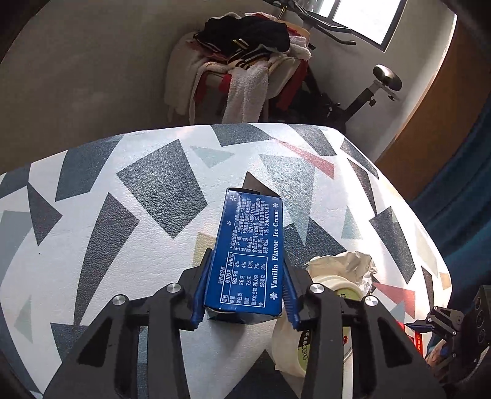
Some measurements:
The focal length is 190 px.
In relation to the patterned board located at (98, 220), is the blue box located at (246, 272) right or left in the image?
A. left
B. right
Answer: B.
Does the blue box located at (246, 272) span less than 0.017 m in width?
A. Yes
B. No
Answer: B.
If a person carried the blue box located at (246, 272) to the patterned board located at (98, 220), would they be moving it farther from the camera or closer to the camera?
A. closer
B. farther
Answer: B.
